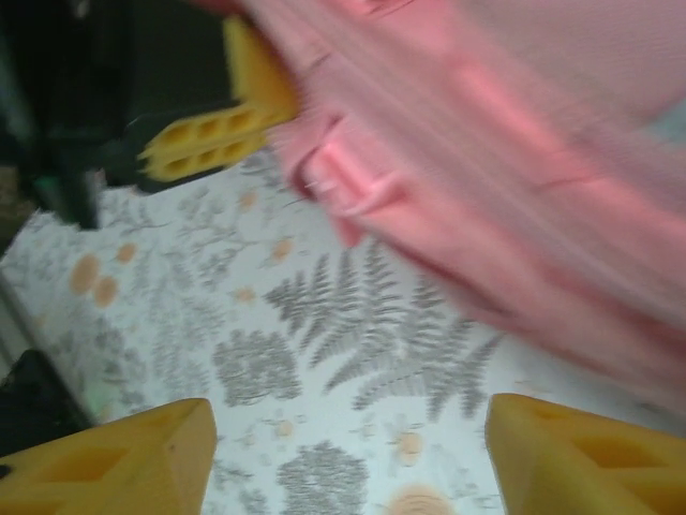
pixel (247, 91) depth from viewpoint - 14.5 cm
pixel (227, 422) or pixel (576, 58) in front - Pixel (576, 58)
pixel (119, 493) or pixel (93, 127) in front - Pixel (119, 493)
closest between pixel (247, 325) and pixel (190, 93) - Pixel (190, 93)
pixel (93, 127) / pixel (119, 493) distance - 10.9 cm
